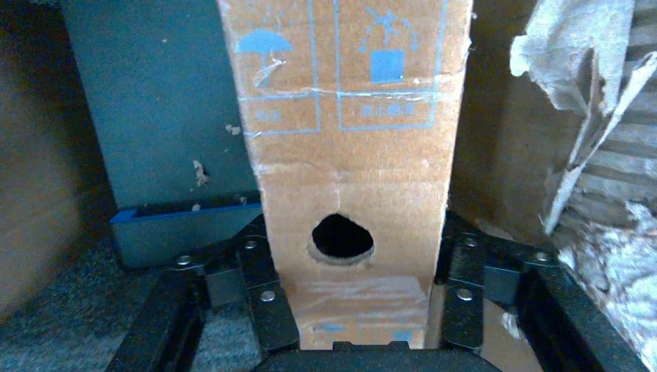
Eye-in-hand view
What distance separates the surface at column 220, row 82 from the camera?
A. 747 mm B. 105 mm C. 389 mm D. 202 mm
D
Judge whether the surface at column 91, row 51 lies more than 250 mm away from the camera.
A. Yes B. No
B
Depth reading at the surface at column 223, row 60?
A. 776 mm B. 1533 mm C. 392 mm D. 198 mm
D
